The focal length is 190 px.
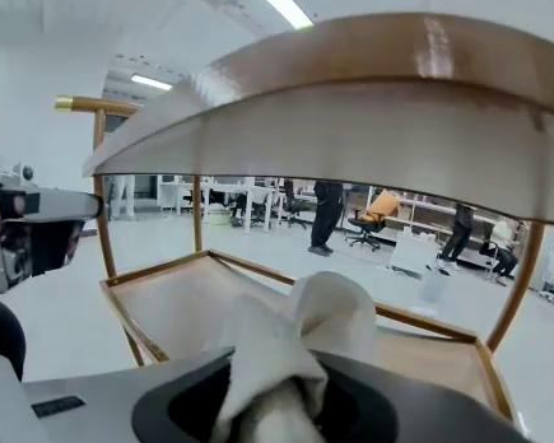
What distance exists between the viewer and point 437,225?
334.8cm

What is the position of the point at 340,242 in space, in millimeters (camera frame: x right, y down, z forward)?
(1151, 360, 3366)

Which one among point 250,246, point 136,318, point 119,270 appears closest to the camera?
point 136,318

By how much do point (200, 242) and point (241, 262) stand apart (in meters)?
0.131

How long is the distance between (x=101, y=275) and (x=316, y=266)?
194.3 cm

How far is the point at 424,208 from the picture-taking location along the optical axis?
3573mm

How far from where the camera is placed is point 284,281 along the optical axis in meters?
0.408

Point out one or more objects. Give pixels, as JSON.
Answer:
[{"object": "bunched cloth", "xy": [285, 377]}]

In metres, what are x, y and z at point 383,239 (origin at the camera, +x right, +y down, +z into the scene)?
(2.388, 0.355, 3.979)

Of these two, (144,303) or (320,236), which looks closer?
(144,303)

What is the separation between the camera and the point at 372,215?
3.122m

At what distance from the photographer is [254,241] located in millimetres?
2717

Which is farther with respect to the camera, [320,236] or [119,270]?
[320,236]

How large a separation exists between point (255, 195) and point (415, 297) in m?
3.051

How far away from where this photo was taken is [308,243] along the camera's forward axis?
2.954m

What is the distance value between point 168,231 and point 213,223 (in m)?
1.074

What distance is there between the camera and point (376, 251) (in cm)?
299.1

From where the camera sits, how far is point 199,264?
454 mm
